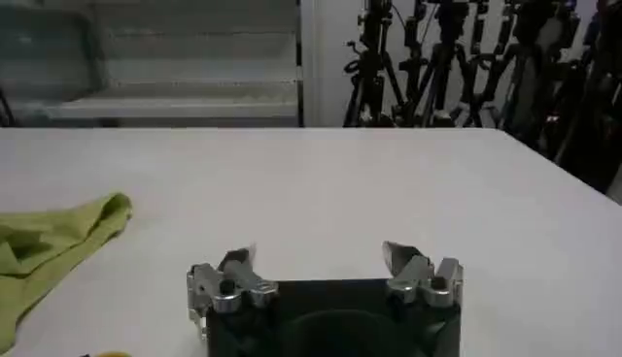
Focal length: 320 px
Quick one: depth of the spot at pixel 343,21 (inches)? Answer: around 54 inches
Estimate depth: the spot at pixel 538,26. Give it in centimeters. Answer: around 107 centimeters
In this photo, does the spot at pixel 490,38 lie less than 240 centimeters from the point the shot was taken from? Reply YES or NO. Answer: YES
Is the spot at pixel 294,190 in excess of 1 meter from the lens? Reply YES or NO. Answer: NO
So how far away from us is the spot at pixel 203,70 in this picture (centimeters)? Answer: around 138 centimeters
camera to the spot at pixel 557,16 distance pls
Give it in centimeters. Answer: around 100 centimeters
